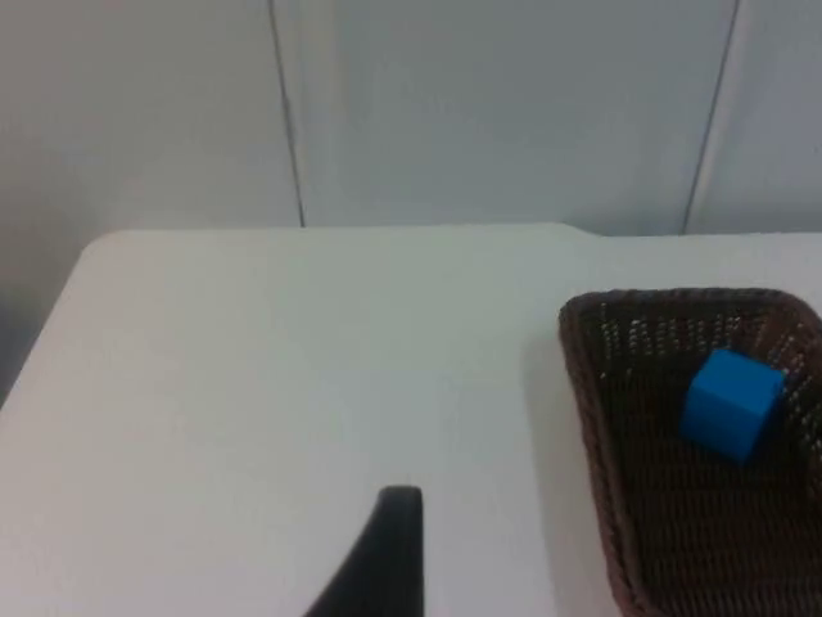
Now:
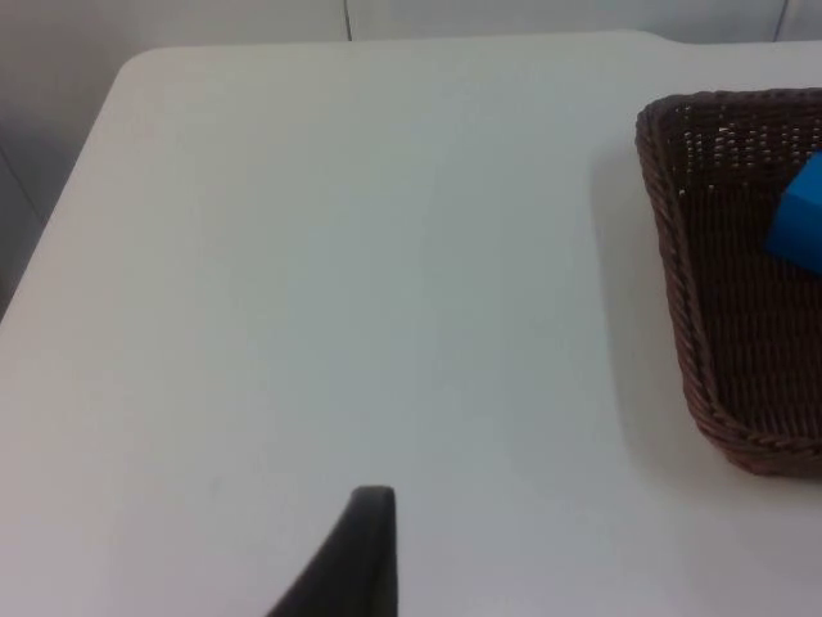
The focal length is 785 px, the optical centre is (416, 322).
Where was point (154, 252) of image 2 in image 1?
[107, 432]
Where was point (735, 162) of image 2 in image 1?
[648, 350]
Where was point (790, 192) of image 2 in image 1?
[697, 384]
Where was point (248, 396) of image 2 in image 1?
[194, 581]
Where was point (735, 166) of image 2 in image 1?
[649, 353]
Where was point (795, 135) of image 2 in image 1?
[700, 327]
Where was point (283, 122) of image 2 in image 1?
[238, 303]
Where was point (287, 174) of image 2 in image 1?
[240, 353]
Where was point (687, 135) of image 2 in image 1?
[605, 327]
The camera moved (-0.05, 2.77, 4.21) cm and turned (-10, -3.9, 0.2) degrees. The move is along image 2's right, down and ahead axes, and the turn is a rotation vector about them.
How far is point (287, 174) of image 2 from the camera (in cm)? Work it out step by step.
Match in image 1: (240, 353)
Lens distortion: small
With the camera's turn undone = (240, 353) rotated by (10, 3.9, -0.2) degrees = (294, 216)
Disparity in y = 216 - 174 = 42 px
Pixels from centre = 216 - 322 = -106 px
Depth = (focal length * move down - pixels from centre * move ahead) / disparity = (785 * 2.77 - (-106) * 4.21) / 42 = (2174.45 - (-446.26)) / 42 = 2620.71 / 42 = 62.4 cm
